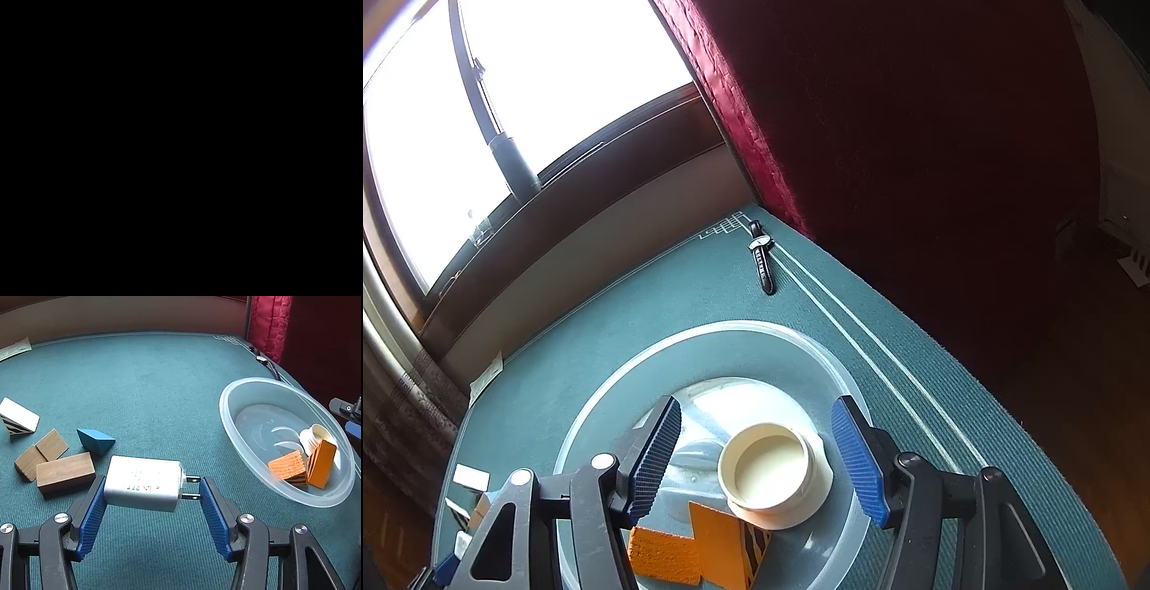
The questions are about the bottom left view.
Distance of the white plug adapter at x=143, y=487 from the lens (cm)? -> About 10.4 cm.
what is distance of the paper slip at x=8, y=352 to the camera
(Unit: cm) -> About 32.5 cm.
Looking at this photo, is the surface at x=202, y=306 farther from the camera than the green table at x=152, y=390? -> Yes.
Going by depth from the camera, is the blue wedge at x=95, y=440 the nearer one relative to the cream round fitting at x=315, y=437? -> Yes.
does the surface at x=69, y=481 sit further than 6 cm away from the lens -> Yes.
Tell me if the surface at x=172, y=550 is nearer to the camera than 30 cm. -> Yes.
